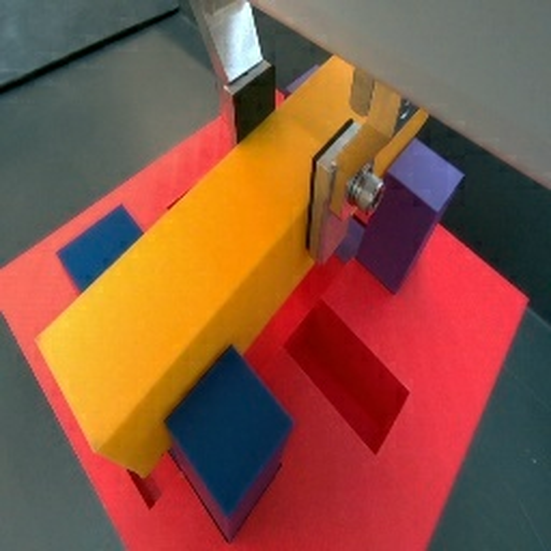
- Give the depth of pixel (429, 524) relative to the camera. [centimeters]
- 14.9 centimeters.
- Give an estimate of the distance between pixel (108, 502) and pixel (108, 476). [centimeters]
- 0.8 centimeters.
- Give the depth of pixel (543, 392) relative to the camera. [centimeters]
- 24.4 centimeters.
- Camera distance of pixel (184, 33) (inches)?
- 16.3 inches.
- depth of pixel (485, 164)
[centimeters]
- 25.7 centimeters.
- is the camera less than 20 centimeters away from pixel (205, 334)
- Yes.
